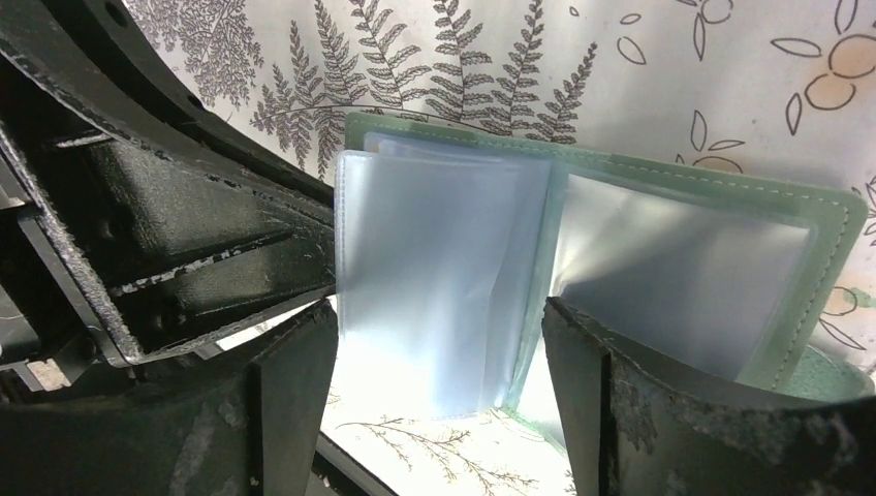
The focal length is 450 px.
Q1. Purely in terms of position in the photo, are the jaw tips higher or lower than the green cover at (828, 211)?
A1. Lower

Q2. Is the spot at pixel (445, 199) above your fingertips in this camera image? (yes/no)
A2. Yes

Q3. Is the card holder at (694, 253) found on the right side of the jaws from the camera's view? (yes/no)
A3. Yes

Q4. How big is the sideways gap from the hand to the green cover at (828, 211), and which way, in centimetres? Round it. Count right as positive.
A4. 9

